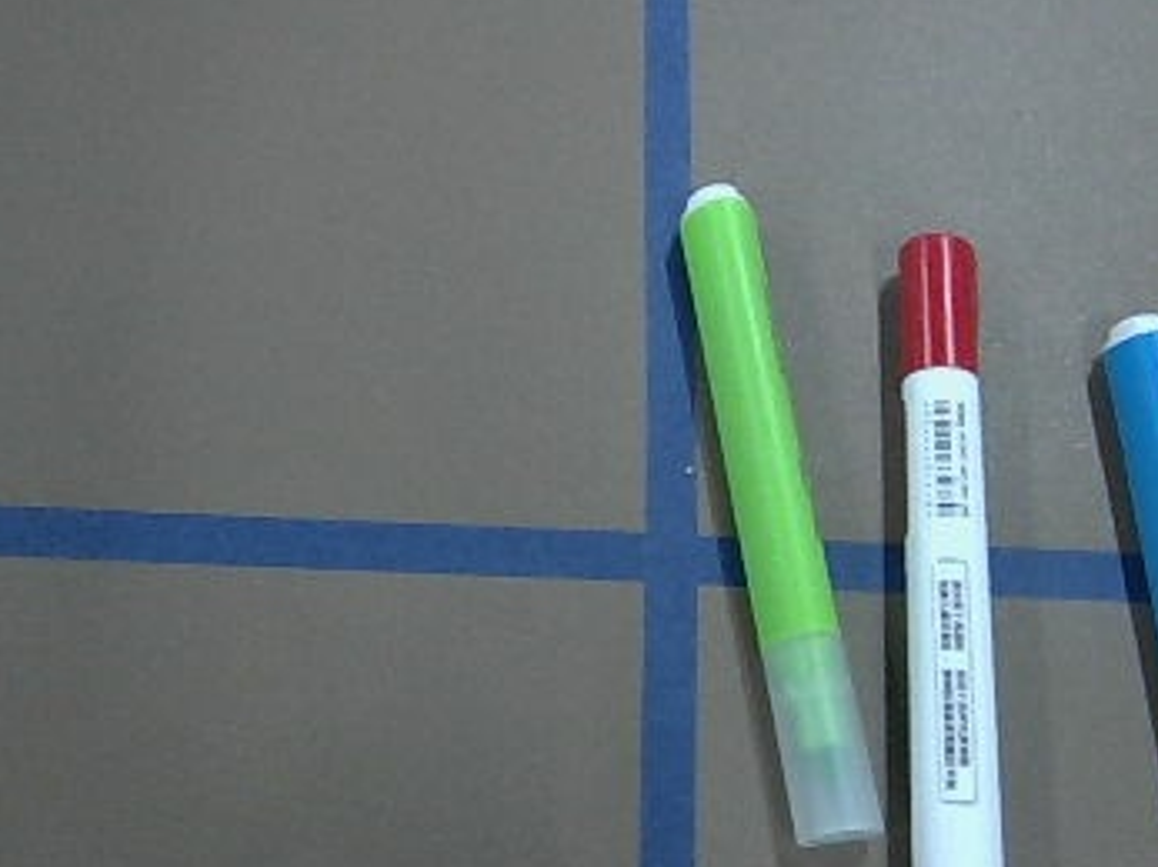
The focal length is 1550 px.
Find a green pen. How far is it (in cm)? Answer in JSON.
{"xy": [829, 781], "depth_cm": 26.8}
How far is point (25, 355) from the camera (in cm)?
30.8
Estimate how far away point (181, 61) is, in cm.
33.9
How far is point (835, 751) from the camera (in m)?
0.270
